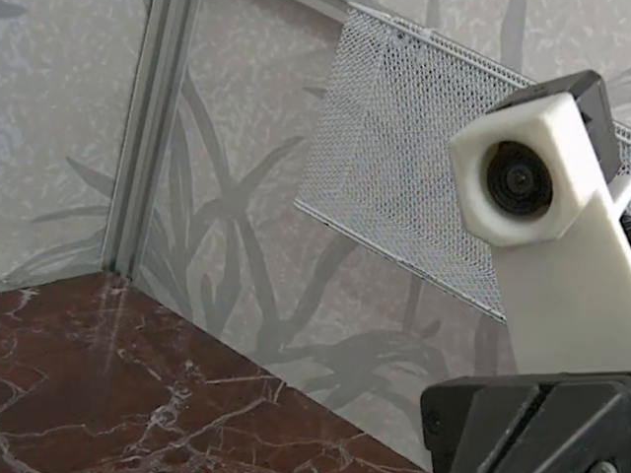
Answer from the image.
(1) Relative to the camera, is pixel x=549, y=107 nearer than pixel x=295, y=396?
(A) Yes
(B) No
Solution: A
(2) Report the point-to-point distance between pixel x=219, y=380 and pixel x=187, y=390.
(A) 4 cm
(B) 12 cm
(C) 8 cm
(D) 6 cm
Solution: A
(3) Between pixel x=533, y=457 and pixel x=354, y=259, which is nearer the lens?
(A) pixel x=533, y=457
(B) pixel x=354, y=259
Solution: A
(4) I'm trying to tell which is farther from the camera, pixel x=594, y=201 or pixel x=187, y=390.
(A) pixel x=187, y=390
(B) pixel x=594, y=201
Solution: A
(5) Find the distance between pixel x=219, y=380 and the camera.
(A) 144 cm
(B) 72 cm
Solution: B
